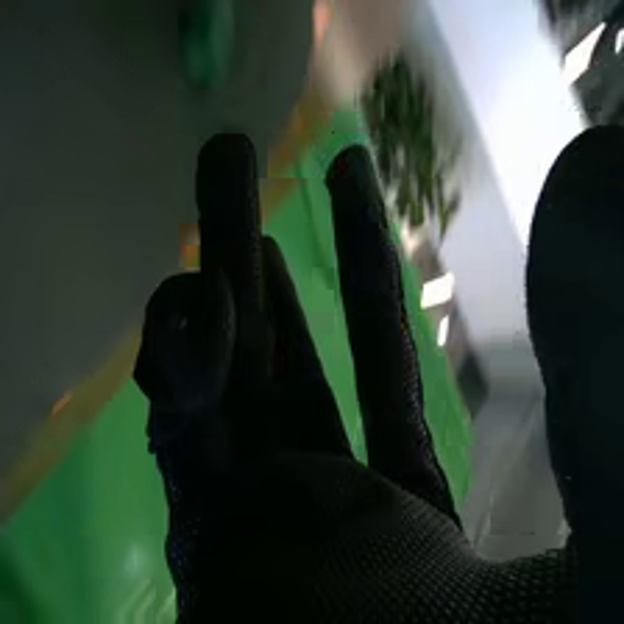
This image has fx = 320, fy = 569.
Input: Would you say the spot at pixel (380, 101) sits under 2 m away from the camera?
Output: No.
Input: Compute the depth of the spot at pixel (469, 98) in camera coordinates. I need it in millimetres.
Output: It's roughly 2402 mm from the lens.
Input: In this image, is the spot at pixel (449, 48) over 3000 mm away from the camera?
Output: No.
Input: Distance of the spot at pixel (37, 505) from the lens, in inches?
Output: The camera is 44.9 in from the spot at pixel (37, 505).
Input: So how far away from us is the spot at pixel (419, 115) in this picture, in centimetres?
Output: It's 262.2 cm away.
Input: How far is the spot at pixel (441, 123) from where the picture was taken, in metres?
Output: About 2.587 m from the camera.
